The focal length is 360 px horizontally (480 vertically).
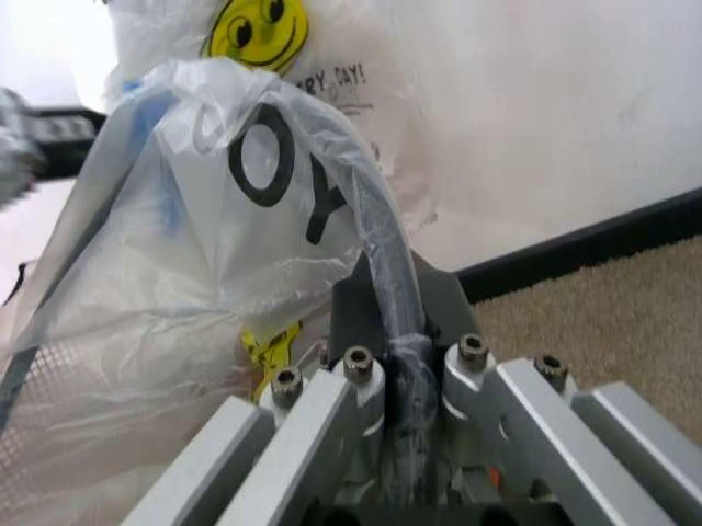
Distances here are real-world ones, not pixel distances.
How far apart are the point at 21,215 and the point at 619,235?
33.28 inches

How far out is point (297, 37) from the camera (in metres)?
0.347

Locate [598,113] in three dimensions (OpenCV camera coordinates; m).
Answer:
(0.270, -0.124, 0.375)

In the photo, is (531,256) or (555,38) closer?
(555,38)

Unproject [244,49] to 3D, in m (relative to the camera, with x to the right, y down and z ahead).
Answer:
(-0.099, -0.157, 0.341)

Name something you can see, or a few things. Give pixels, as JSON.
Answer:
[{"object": "bag", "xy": [218, 220]}]

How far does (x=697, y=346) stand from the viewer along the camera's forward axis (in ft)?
1.205

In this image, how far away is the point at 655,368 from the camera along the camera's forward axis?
37.4cm

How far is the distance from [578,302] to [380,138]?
12.61 inches

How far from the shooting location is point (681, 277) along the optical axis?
1.341 feet

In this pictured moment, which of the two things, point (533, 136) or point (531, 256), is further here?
point (531, 256)

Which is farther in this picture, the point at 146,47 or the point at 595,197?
the point at 595,197

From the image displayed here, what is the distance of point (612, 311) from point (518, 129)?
205 mm

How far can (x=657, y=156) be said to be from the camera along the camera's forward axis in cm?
39.1

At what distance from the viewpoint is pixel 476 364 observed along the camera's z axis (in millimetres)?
93

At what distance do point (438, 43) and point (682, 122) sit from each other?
270mm

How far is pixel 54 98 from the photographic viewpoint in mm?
433

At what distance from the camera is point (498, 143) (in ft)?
1.321
